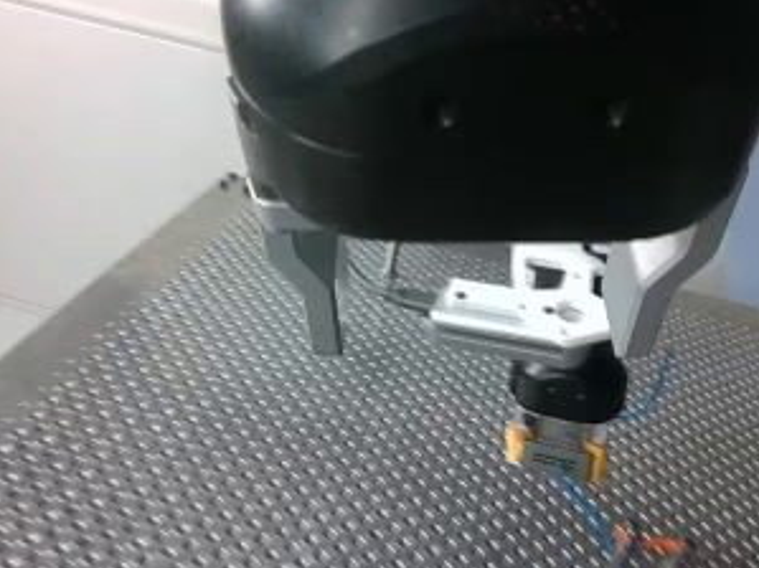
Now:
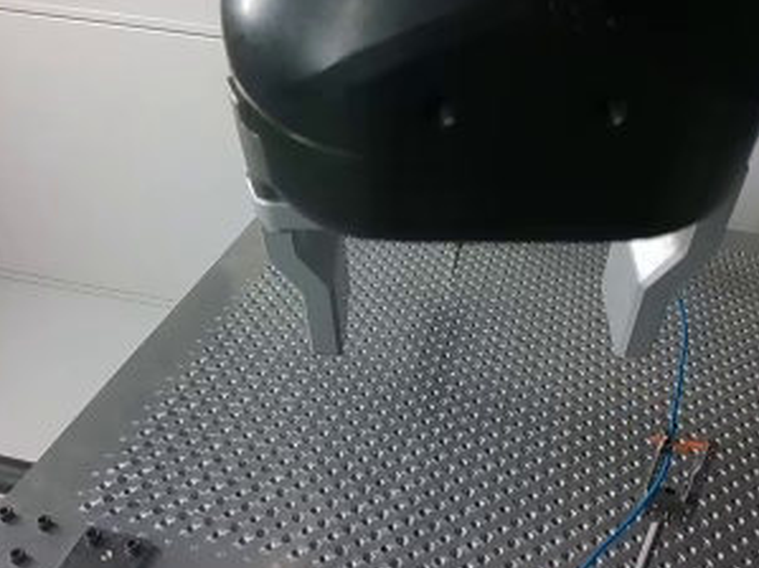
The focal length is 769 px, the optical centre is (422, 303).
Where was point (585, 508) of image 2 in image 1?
out of view
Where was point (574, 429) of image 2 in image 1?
[512, 489]
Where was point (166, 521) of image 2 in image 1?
[5, 562]
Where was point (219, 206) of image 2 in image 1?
[147, 211]
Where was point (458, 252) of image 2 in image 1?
[399, 279]
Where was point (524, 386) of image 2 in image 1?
[459, 434]
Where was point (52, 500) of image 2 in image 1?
out of view
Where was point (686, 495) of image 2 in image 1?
out of view
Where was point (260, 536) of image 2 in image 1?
out of view
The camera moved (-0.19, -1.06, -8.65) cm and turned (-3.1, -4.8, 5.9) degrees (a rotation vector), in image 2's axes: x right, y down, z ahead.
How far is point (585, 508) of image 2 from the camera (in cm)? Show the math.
In image 1: out of view, so can't triangulate
Depth by eye ≈ 60.6 cm
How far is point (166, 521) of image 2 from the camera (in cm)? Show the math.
In image 1: (5, 562)
Lens distortion: small
With the camera's turn undone = (5, 562) rotated by (3.1, 4.8, -5.9) degrees = (116, 543)
Parallax in x = 116 − 166 = -50 px
Pixels from centre = 116 − 422 = -306 px
Depth = (focal length × move right − pixels from centre × move ahead) ÷ parallax = (769 × (-0.19) − (-306) × (-8.65)) ÷ (-50) = (-146.11 − 2646.9) ÷ (-50) = -2793.01 ÷ (-50) = 55.9 cm
